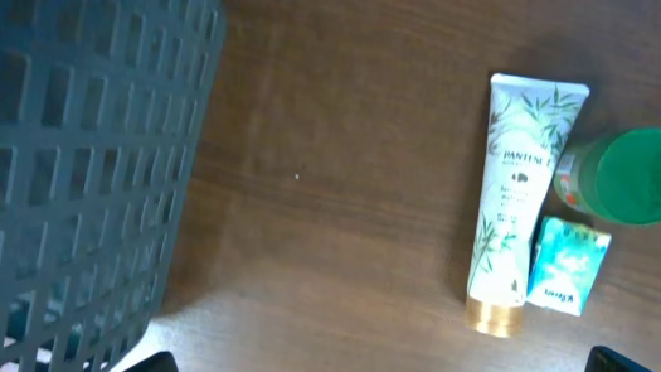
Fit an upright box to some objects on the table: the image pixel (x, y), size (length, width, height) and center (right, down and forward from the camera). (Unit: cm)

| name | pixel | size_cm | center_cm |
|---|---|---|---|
| white Pantene tube | [530, 122] | [20.8, 6.9, 4.6] | [14.8, 1.5, 32.3] |

